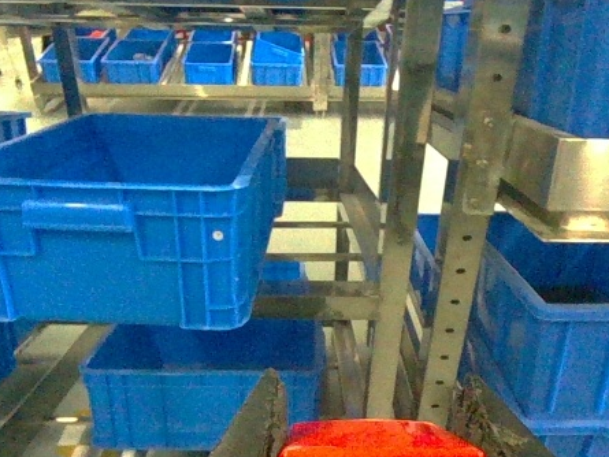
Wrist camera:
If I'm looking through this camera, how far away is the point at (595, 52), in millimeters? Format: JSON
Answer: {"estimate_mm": 507}
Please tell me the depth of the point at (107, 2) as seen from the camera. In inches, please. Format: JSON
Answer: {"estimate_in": 34.4}
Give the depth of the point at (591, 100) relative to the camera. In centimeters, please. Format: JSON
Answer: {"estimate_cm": 51.8}
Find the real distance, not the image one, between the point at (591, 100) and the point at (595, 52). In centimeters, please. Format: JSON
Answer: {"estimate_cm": 4.2}
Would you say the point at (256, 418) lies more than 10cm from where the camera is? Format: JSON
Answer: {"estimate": false}
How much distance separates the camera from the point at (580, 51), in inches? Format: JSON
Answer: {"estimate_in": 20.8}
